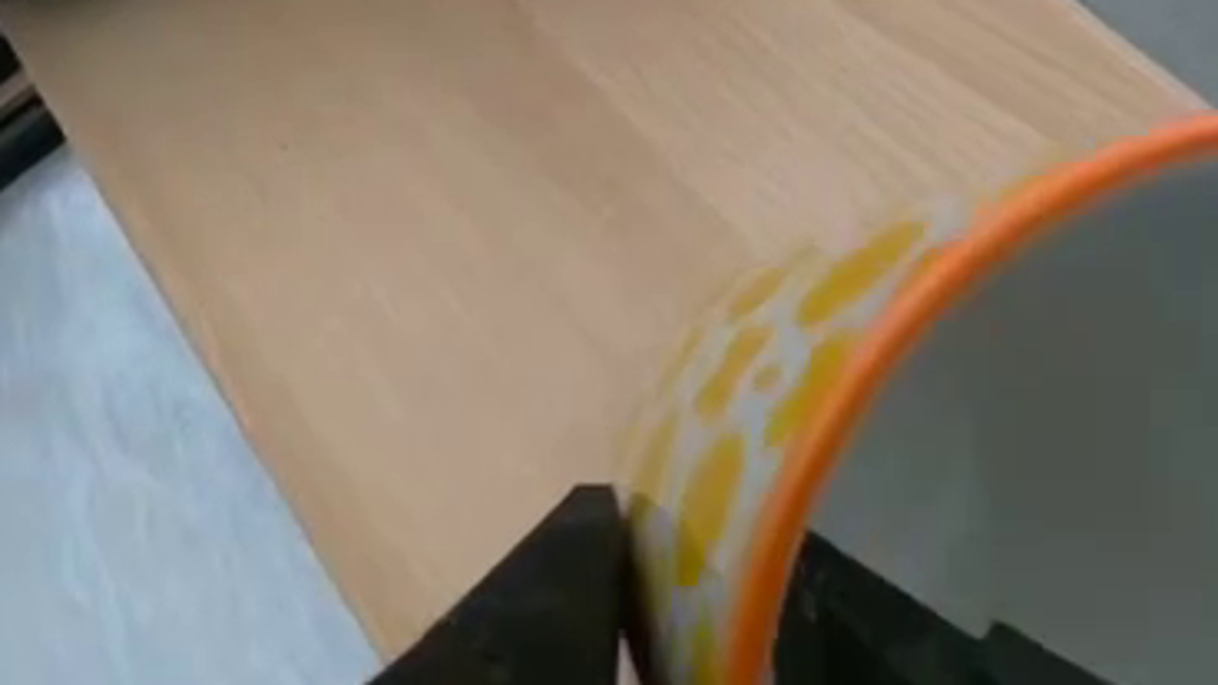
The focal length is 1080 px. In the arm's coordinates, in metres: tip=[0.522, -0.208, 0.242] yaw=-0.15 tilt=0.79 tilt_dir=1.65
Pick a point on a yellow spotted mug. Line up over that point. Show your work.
Yellow spotted mug: pixel (1186, 405)
Where the gripper would land: (675, 523)
Error right in the picture: about 0.058 m
Error up in the picture: about 0.017 m
Picture right, in the arm's axes = (cos(yaw), sin(yaw)) = (cos(-0.15), sin(-0.15)) = (0.989, -0.149)
Picture up, in the arm's axes = (-sin(yaw), cos(yaw)) = (0.149, 0.989)
Move = error right * picture right + error up * picture up = 0.058 * (0.989, -0.149) + 0.017 * (0.149, 0.989) = (0.060, 0.008) m
Target = tip + move = (0.522, -0.208) + (0.060, 0.008) = (0.582, -0.200) m
Distance to move = sqrt(0.060^2 + 0.008^2) = 0.061 m
Lined up to begin with (within 0.02 m)? 0.061 >= 0.02, so no
